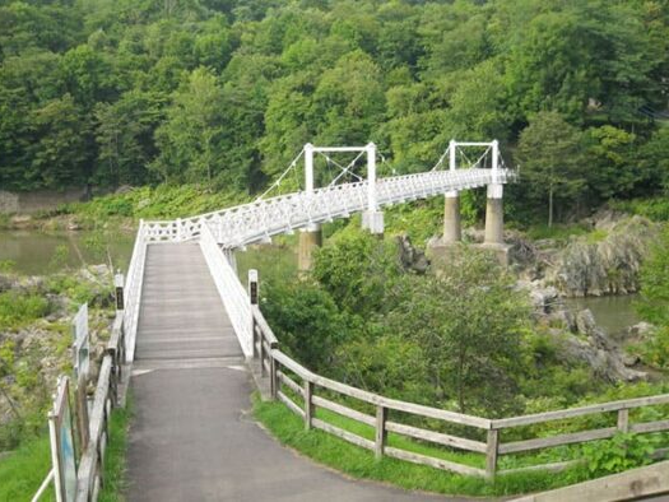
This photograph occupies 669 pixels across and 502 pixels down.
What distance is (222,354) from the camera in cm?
1050

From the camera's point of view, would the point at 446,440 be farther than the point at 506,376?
No

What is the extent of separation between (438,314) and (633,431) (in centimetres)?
421

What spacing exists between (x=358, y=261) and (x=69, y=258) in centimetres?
2286

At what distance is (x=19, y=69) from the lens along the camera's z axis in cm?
5605

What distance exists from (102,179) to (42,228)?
23.9 ft

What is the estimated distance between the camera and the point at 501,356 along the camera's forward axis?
1204 cm

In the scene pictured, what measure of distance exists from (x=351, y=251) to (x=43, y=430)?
8068 millimetres

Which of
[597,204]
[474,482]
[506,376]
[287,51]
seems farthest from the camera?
[287,51]

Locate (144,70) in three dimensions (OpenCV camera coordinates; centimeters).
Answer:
(-1561, -1483, 6241)

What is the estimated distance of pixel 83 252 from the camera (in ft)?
123

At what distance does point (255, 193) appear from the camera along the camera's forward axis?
5270 cm

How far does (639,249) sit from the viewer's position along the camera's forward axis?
1175 inches

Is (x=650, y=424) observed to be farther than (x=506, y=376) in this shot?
No

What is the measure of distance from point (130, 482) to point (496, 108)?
37.2 m

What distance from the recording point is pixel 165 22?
73.2 meters

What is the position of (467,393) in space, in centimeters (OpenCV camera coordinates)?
(194, 208, 1120)

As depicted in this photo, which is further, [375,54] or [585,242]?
[375,54]

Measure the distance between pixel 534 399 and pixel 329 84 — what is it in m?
38.0

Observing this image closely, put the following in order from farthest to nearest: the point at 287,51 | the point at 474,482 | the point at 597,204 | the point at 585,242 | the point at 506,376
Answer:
the point at 287,51 → the point at 597,204 → the point at 585,242 → the point at 506,376 → the point at 474,482

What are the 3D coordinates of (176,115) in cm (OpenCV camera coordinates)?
(-1125, -966, 5410)

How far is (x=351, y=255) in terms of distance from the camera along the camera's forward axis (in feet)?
52.9

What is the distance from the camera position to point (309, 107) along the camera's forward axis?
48445 millimetres
